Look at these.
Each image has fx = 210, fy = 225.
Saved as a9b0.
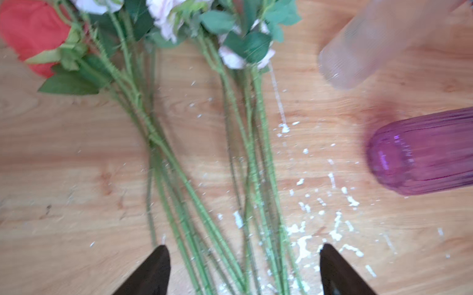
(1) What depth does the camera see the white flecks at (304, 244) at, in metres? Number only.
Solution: 0.283
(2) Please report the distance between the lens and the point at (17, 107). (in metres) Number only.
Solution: 0.251
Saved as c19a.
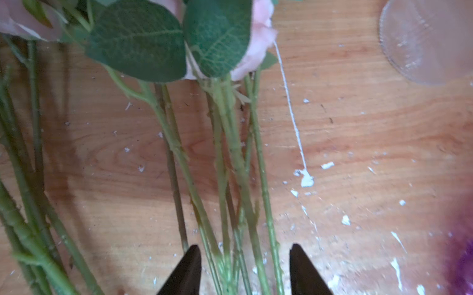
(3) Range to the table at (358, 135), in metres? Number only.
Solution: 0.169
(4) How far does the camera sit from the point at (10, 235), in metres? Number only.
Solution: 0.133
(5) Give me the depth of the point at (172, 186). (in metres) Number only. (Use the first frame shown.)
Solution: 0.267
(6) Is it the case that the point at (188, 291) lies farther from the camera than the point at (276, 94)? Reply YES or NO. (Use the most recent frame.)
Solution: NO.
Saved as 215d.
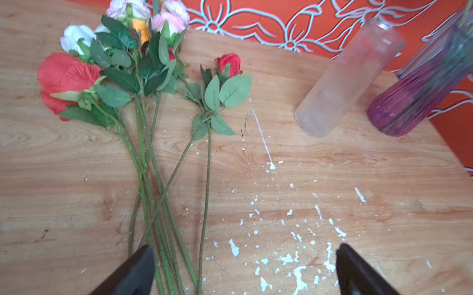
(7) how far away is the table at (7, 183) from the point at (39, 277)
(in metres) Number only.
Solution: 0.112
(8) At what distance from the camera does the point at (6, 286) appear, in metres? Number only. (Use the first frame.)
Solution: 0.219
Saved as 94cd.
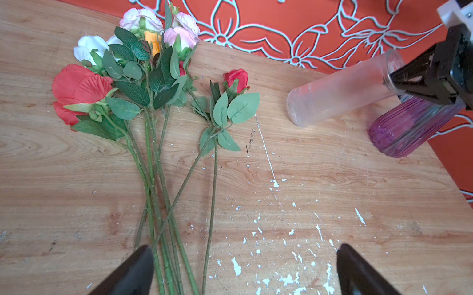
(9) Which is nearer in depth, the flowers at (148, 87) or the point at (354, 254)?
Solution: point at (354, 254)
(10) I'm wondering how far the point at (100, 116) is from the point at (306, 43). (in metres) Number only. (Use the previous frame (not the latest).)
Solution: 0.565
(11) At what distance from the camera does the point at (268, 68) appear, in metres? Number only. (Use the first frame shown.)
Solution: 0.329
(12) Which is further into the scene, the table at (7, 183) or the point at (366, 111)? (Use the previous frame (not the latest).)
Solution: point at (366, 111)
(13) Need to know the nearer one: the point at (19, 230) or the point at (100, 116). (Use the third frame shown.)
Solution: point at (19, 230)
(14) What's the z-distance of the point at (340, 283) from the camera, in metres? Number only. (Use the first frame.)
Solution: 0.076
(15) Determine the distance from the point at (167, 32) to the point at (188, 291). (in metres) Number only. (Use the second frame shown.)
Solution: 0.096
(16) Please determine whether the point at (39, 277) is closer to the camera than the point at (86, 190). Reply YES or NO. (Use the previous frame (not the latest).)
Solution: YES.
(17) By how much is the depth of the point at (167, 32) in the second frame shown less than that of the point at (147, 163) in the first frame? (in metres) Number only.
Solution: 0.180
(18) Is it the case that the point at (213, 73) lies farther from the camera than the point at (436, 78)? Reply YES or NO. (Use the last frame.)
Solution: YES.
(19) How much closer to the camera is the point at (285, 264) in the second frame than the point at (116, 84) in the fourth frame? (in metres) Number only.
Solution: 0.161
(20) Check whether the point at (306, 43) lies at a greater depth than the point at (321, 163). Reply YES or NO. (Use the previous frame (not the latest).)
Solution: YES.
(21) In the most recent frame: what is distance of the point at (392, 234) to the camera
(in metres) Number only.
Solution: 0.386
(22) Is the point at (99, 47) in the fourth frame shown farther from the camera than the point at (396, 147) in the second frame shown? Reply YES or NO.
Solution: YES.
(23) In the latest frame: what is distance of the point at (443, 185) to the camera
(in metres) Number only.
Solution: 0.513
